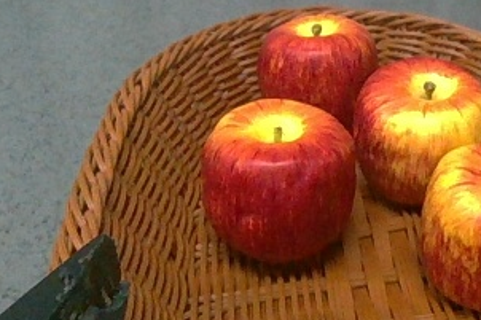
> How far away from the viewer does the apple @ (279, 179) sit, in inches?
around 10.0 in
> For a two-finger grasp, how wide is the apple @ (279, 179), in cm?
around 6.5 cm
